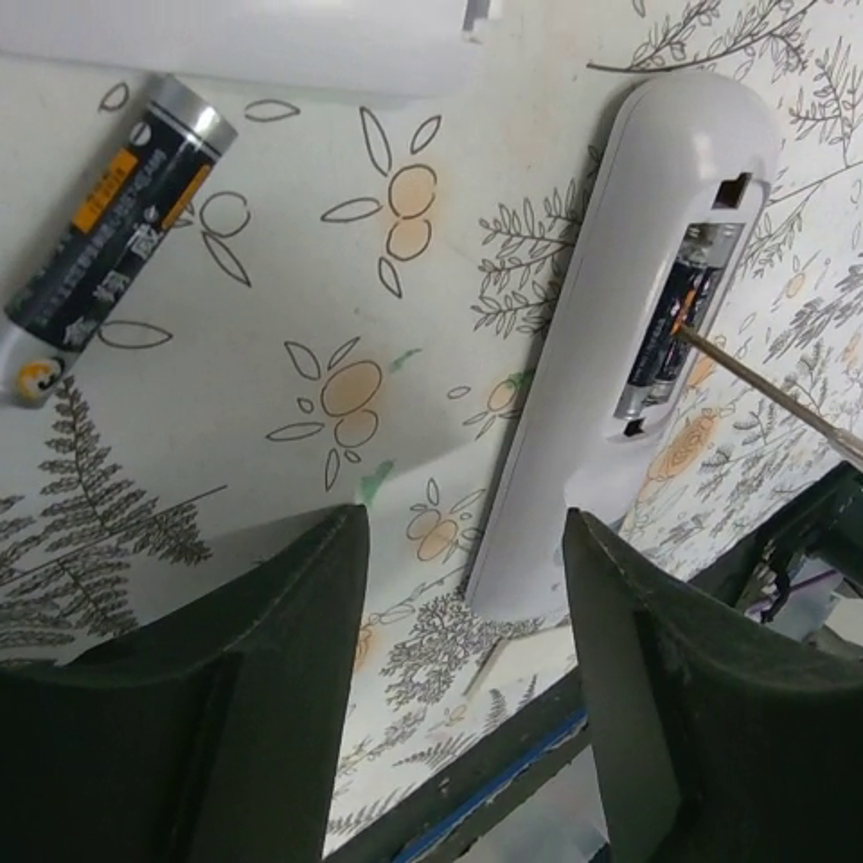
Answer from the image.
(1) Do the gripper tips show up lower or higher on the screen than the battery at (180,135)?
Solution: lower
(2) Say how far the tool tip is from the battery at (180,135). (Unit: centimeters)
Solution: 9.3 cm
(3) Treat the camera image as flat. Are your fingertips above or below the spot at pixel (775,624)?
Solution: above
